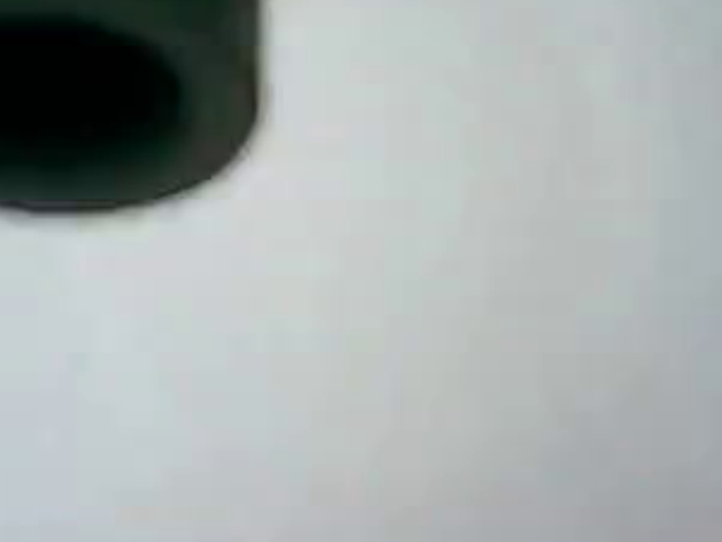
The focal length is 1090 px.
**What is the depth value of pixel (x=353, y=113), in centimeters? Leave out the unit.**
23.3

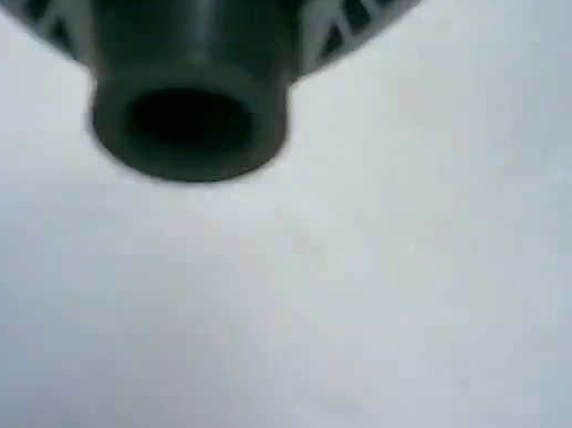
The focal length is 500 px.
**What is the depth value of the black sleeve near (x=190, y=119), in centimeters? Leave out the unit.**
7.7

